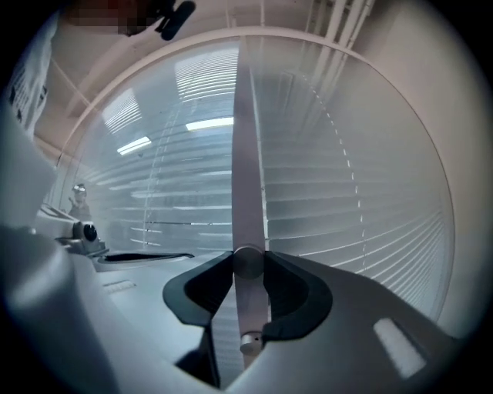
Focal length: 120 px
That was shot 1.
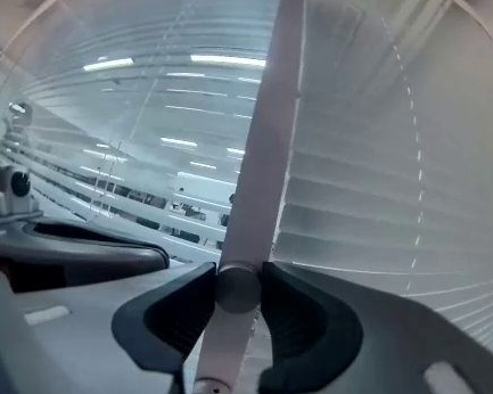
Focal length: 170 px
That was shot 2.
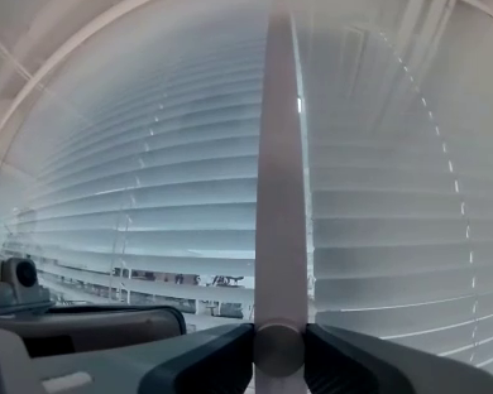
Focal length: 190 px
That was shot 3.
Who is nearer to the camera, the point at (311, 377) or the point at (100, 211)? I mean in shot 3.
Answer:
the point at (311, 377)
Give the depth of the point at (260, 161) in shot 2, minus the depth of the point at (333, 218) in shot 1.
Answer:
-26 millimetres
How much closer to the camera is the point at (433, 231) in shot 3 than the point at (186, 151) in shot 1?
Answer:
62 millimetres
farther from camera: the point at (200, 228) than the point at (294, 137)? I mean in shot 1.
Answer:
nope
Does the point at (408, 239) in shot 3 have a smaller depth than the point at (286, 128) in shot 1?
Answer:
yep
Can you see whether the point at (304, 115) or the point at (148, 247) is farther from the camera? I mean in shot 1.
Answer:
the point at (304, 115)
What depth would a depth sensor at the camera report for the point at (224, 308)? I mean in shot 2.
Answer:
around 100 millimetres
